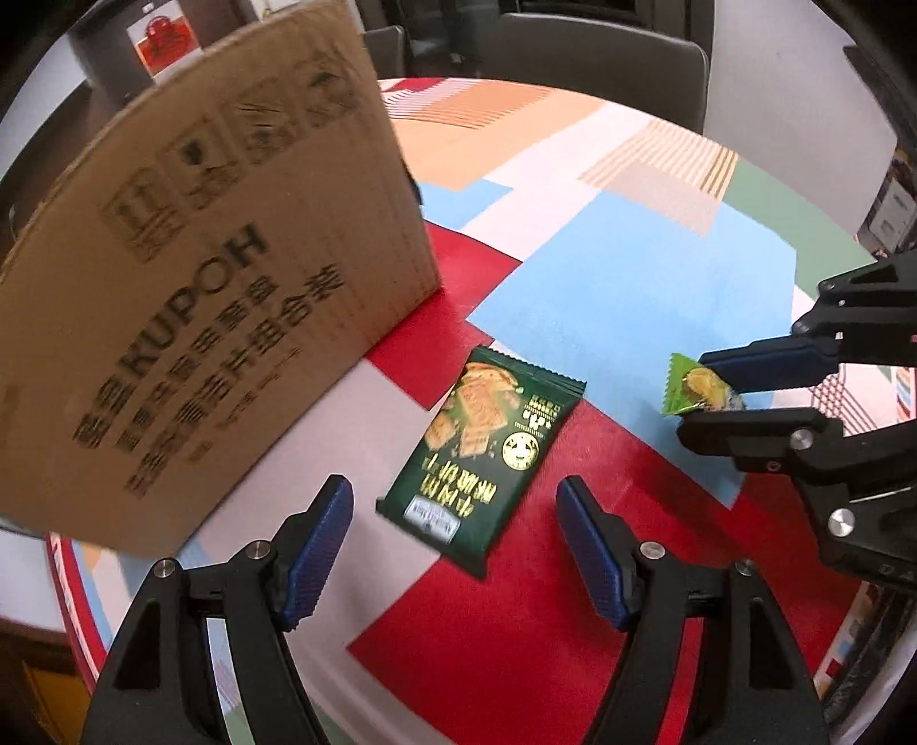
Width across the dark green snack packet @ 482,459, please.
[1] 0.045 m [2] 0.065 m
[1] 0.045 m
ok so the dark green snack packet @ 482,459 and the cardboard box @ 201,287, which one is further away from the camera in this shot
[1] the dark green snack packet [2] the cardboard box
[1] the dark green snack packet
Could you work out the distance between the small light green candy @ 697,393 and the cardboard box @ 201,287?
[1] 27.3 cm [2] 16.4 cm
[2] 16.4 cm
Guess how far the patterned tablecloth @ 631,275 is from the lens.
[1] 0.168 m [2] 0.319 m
[1] 0.168 m
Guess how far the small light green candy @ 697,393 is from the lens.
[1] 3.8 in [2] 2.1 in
[1] 3.8 in
